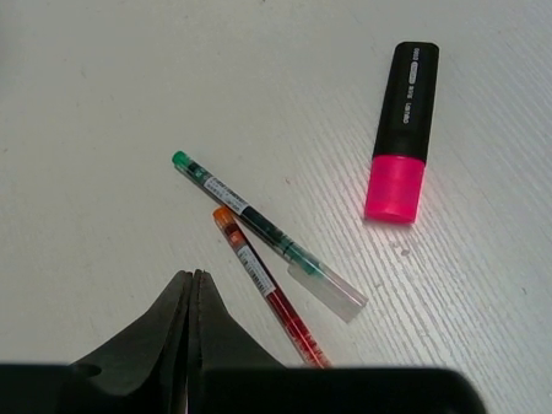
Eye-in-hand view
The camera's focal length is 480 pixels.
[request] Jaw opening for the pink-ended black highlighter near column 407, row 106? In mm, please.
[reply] Approx. 26 mm
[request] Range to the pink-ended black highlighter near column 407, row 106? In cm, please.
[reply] Approx. 26 cm
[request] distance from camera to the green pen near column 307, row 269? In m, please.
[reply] Approx. 0.26 m
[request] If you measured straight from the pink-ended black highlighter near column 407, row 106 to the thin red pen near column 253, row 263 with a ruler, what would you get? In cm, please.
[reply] Approx. 12 cm
